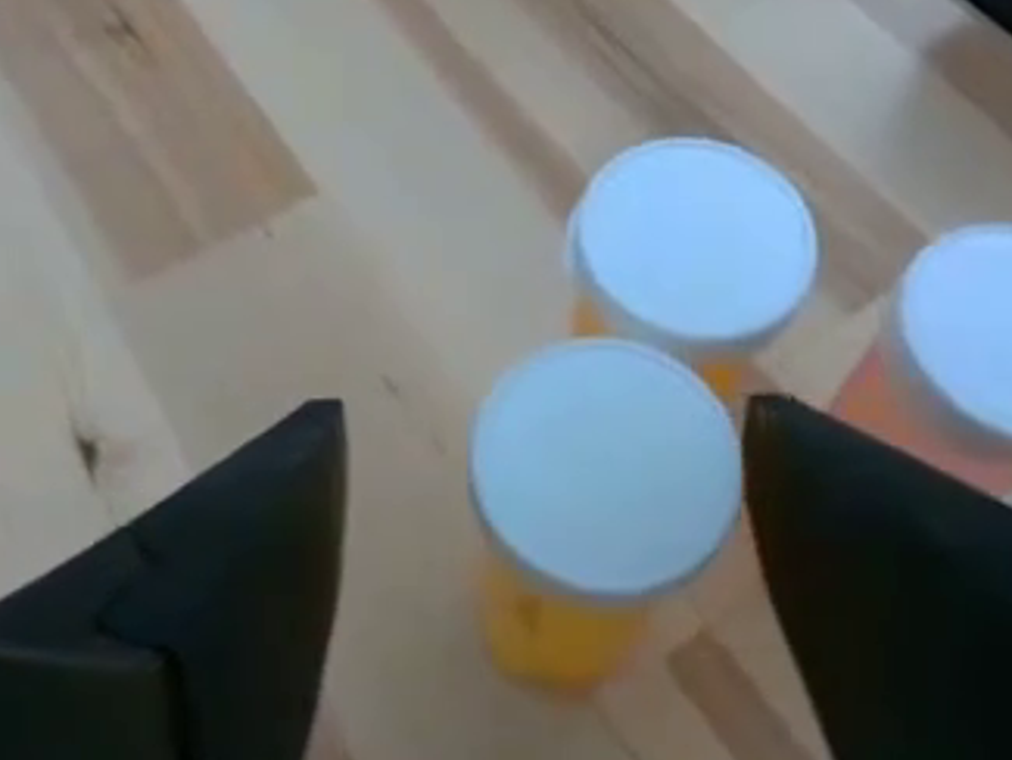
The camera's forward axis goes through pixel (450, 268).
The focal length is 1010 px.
quick one: x, y, z of the slim pale yellow bottle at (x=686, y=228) from the camera in centimetres? axes x right, y down, z forward. 2.5, -0.4, 11.0
